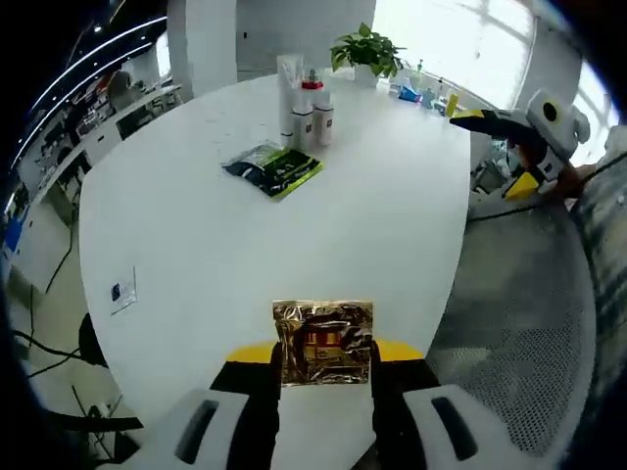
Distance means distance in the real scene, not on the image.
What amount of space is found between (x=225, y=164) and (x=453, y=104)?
1.039m

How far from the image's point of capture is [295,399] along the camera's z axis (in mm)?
154

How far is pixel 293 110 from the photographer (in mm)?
288

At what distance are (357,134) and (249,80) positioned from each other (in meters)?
0.903

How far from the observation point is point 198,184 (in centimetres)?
29.8

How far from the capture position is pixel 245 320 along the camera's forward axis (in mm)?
192

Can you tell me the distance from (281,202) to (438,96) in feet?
4.990

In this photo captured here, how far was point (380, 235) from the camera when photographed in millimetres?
266

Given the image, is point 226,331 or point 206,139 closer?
point 226,331

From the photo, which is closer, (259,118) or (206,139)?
(206,139)

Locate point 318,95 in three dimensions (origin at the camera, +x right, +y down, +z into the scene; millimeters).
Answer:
(-7, -264, 288)

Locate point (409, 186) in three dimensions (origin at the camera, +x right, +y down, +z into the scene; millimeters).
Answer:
(152, -108, 332)

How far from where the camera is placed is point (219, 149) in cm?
36.0

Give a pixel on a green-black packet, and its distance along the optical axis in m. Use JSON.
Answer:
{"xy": [274, 168], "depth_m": 0.318}

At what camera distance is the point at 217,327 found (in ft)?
0.603

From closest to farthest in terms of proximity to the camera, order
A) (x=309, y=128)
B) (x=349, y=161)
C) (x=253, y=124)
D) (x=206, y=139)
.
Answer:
1. (x=309, y=128)
2. (x=349, y=161)
3. (x=206, y=139)
4. (x=253, y=124)

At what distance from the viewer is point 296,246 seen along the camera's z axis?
247mm

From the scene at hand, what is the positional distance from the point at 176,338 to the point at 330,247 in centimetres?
21.2

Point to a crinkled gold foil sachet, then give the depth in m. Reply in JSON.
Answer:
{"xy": [322, 342], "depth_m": 0.108}
